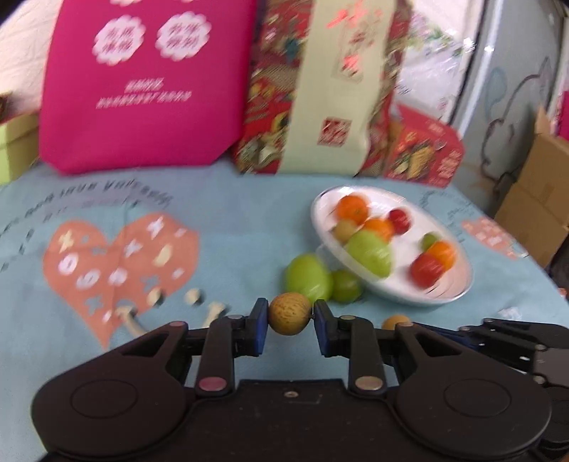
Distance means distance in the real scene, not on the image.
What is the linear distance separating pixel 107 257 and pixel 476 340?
29.0cm

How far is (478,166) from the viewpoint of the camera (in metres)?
0.811

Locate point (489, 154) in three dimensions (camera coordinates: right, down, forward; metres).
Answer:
(0.788, -0.355, 0.789)

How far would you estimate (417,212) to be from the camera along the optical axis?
0.349 meters

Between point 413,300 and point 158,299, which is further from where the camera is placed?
point 413,300

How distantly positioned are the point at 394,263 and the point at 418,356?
22.1 cm

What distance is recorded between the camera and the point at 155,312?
0.162 metres

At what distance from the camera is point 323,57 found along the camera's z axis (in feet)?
0.907

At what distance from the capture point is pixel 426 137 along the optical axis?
1.425ft

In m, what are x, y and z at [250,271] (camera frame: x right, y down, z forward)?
(-0.033, 0.023, 0.217)

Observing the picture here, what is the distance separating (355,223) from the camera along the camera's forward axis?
0.964 ft

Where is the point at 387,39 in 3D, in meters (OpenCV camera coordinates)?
(0.149, -0.315, 0.298)

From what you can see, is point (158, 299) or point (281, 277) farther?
point (281, 277)

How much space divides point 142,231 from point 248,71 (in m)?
0.242

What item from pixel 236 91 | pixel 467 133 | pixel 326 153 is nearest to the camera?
pixel 236 91

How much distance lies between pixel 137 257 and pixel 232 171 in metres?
0.208

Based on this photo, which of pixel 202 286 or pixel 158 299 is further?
pixel 202 286

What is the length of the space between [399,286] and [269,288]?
0.129 m

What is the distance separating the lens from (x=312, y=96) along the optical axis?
0.309m

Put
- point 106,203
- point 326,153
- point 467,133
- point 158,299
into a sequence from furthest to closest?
point 467,133
point 326,153
point 106,203
point 158,299

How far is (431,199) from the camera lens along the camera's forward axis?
46.6 cm

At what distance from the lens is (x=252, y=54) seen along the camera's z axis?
278 millimetres

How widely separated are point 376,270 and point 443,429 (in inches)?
7.81
